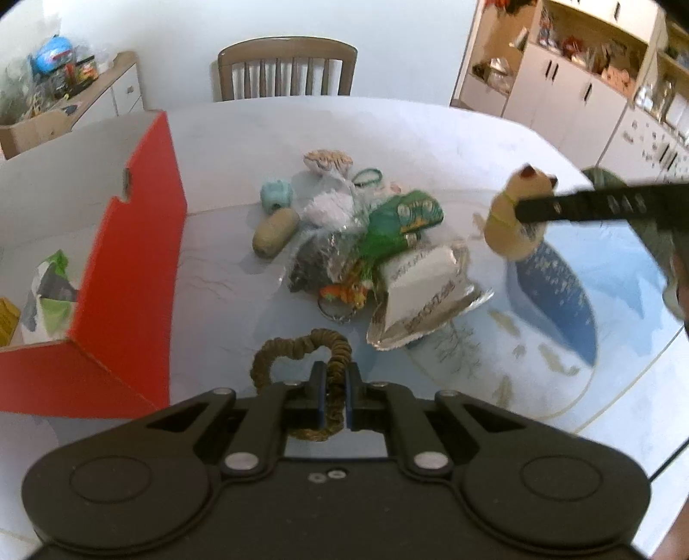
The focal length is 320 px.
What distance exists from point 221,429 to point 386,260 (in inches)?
6.99

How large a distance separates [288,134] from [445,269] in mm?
282

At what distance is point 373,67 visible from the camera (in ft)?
2.919

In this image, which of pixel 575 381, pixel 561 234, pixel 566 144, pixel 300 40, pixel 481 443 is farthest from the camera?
pixel 566 144

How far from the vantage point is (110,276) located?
124 millimetres

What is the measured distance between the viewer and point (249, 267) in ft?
0.822

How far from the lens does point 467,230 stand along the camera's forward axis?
0.988ft

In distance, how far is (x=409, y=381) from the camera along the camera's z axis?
20.4cm

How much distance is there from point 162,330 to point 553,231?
40.6 cm

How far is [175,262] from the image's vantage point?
0.236 m

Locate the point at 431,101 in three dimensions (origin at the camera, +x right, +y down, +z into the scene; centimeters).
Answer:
(34.1, -71.0, 102.2)

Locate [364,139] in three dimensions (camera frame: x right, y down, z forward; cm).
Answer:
(3.2, -18.9, 37.2)

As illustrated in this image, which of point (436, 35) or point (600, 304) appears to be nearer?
point (600, 304)

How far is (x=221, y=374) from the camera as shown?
0.195 m

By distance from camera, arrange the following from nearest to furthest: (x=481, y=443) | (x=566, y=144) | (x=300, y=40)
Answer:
1. (x=481, y=443)
2. (x=300, y=40)
3. (x=566, y=144)

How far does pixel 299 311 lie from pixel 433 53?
109.9cm

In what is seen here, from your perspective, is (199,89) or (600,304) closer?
(600,304)

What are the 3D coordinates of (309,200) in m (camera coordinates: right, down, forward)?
(-0.027, -0.087, 0.296)

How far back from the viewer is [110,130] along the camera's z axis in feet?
0.634

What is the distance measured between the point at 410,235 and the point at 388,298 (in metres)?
0.065

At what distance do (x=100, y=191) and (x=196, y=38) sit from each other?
0.832 m

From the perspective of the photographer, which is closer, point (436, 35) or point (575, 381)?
point (575, 381)

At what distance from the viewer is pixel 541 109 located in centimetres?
150.2
